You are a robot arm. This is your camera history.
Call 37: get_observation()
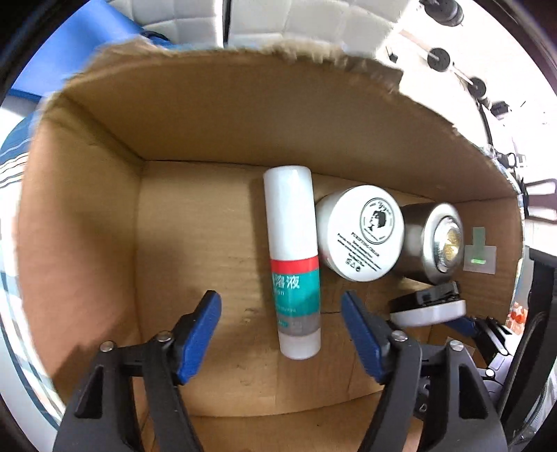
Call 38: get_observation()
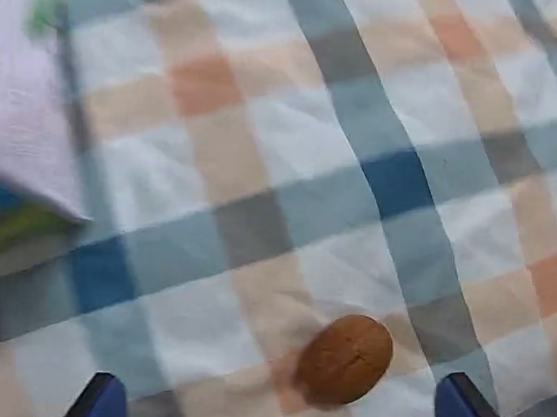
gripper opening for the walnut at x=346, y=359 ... 0.033 m
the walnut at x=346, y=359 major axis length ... 0.047 m
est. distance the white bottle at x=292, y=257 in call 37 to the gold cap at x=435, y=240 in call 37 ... 0.106 m
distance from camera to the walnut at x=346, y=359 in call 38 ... 0.176 m
